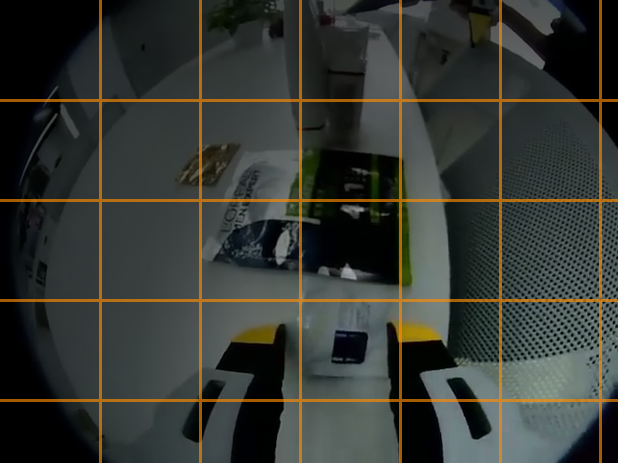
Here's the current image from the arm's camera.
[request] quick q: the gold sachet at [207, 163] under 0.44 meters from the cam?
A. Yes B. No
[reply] A.
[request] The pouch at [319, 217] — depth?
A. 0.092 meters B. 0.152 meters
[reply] B.
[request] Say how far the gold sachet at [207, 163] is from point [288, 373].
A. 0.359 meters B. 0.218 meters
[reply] B.
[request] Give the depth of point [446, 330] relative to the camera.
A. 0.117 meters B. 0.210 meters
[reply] A.
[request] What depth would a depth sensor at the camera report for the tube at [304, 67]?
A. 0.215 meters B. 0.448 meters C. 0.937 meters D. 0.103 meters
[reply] D.
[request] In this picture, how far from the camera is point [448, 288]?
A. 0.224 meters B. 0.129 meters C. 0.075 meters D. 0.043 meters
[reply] B.
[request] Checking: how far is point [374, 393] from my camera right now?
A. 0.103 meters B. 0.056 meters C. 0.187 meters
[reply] A.
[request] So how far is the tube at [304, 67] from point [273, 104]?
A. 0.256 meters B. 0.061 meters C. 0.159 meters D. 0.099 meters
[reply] C.
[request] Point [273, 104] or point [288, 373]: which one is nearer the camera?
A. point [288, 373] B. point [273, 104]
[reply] A.
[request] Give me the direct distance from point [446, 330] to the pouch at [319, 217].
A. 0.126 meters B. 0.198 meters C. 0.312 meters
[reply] A.
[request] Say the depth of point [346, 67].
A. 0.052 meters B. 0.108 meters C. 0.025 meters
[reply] B.
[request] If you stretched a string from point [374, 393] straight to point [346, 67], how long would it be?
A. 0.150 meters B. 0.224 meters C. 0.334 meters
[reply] B.
